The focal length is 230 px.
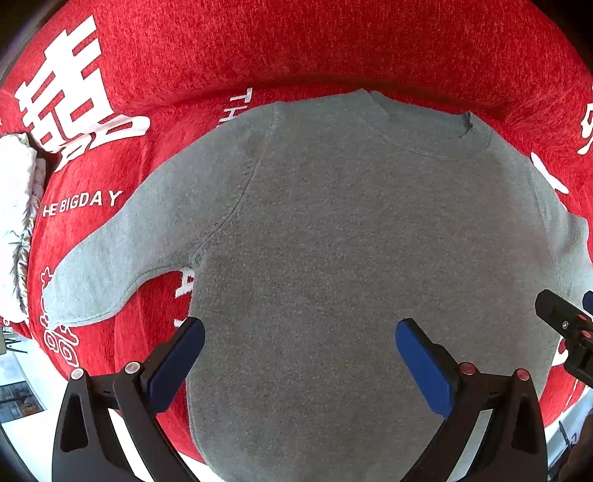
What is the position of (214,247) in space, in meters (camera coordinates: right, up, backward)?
(-0.069, 0.004, -0.181)

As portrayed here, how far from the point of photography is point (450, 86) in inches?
6.39

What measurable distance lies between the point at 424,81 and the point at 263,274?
10.30 inches

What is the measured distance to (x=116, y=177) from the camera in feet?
0.826

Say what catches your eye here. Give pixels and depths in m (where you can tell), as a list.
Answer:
- grey sweatshirt (334,237): 0.175 m
- red blanket (297,48)

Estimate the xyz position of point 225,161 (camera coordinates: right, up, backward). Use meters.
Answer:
(-0.069, 0.085, -0.199)

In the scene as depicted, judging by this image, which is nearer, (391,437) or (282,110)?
(391,437)

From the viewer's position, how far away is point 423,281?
0.523 feet

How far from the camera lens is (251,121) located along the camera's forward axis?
0.206 meters

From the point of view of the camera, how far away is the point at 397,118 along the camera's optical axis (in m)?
0.195

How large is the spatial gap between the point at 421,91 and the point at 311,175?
0.585ft

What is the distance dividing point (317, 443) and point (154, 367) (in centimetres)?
15.0

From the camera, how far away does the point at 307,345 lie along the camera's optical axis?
158 millimetres

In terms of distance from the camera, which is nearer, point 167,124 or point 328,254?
point 328,254

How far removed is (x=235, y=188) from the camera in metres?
0.192

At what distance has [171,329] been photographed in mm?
184

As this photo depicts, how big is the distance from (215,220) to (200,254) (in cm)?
3.2
